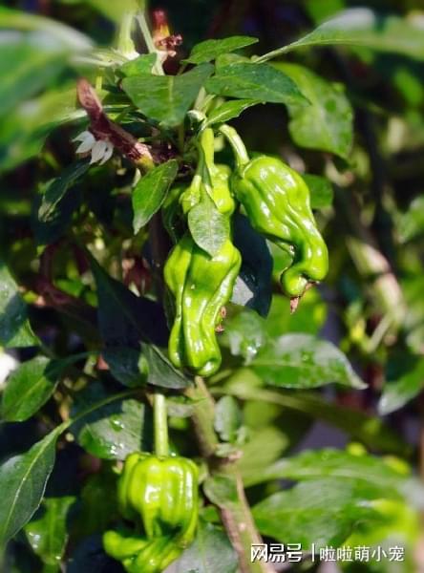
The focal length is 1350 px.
Kindly provide the distance between the white flower at <95, 147> and the green pepper at <280, 214>.
about 9.2cm

If I'm looking through this camera, how far away is the green pepper at <280, 214>?
about 62.4cm

distance from camera to the white flower at <95, 147>?
about 62.9cm

